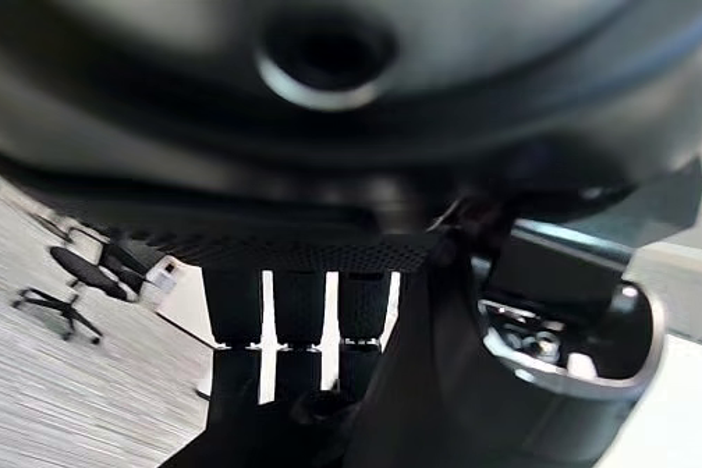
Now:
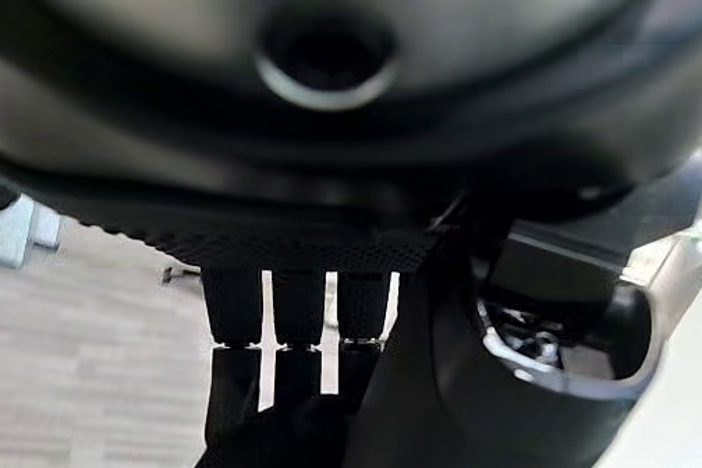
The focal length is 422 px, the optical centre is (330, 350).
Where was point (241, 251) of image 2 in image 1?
on the gripper
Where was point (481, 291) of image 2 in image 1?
on the gripper
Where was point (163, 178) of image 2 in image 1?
on the gripper
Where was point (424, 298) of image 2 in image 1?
on the gripper
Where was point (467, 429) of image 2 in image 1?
on the gripper
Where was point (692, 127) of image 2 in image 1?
on the gripper
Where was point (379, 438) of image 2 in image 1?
on the gripper
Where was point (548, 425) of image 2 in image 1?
on the gripper
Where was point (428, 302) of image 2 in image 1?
on the gripper
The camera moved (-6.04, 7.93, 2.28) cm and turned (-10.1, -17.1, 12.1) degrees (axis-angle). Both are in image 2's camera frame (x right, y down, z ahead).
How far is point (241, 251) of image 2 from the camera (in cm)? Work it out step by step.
Same point in image 1: it moves with the camera, so can't triangulate
Depth by eye ≈ 10.0 cm
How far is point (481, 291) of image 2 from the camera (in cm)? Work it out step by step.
Same point in image 1: it moves with the camera, so can't triangulate
Depth by eye ≈ 6.7 cm
